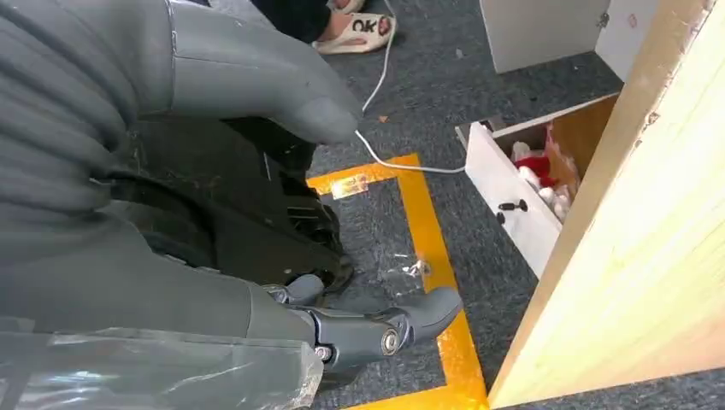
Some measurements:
Question: Guess how far the surface at 545,388 is from the lens.
Answer: About 48.9 centimeters

Question: What distance is the surface at 250,187 from the camera at?
Answer: About 26.8 centimeters

Question: Judge whether the surface at 613,283 lies more than 15 centimeters away from the camera. Return a boolean.
Answer: True

